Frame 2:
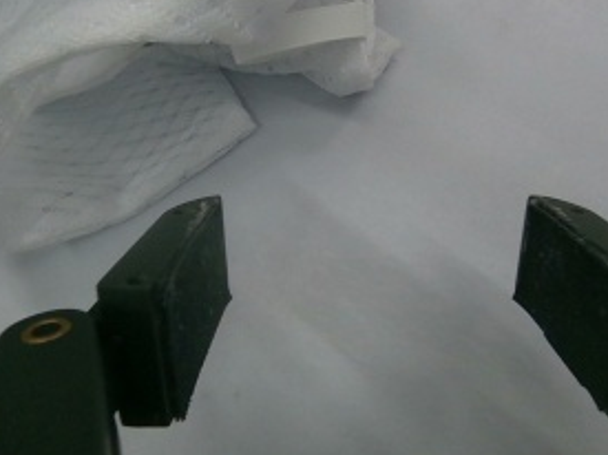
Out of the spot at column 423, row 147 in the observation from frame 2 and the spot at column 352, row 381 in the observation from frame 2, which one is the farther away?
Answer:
the spot at column 423, row 147 in the observation from frame 2
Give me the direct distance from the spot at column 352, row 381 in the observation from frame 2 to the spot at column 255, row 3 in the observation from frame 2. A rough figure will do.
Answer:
9cm
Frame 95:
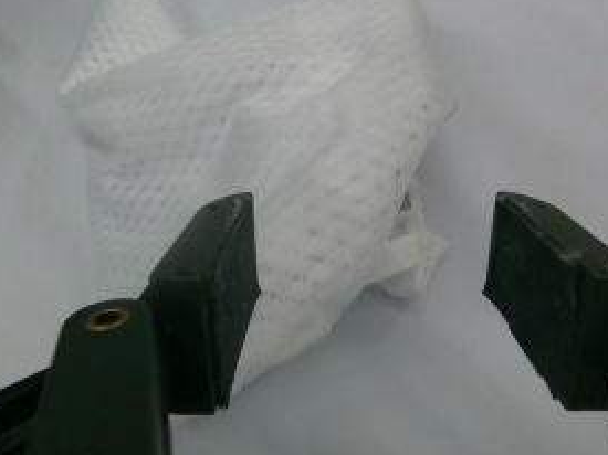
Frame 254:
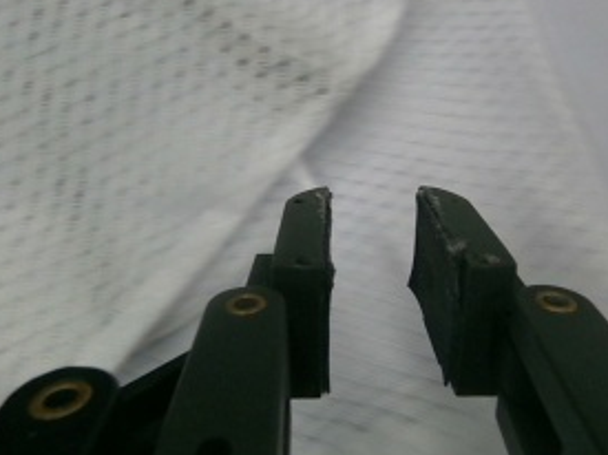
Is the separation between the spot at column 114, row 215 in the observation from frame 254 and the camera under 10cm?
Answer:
no
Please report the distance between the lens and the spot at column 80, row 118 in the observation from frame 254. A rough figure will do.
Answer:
20cm
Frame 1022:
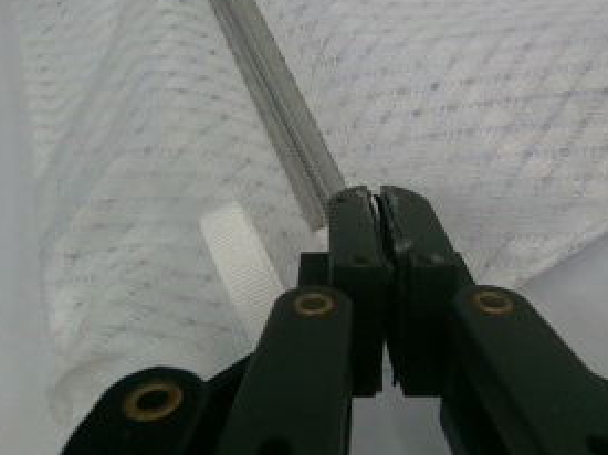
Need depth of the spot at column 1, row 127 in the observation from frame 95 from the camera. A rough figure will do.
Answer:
27cm
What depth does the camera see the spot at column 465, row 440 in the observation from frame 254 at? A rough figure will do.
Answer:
12cm
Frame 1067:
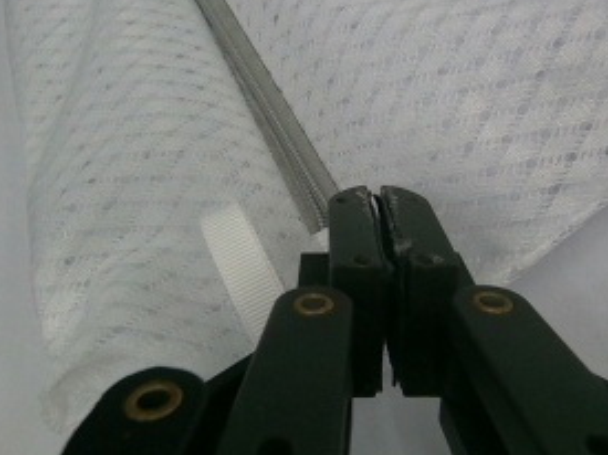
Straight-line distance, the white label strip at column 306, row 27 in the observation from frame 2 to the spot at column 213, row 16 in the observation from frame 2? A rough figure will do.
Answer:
4cm
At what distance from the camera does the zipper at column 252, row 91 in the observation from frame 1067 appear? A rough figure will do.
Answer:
13cm
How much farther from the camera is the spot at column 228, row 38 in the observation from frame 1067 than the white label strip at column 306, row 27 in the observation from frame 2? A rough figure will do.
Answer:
3cm
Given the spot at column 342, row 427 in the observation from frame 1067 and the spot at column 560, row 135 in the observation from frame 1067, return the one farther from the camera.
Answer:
the spot at column 560, row 135 in the observation from frame 1067
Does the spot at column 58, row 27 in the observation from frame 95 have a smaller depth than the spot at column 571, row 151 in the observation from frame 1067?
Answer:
no
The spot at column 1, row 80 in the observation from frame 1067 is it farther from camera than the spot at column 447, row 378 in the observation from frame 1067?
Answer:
yes
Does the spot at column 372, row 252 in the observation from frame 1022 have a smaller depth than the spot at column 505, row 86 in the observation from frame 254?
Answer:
yes
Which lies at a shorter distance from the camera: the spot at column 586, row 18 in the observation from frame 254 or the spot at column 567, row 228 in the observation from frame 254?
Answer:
the spot at column 567, row 228 in the observation from frame 254
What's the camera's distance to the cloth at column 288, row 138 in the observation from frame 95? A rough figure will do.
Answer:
15cm
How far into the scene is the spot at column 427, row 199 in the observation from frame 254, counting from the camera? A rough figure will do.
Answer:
9cm
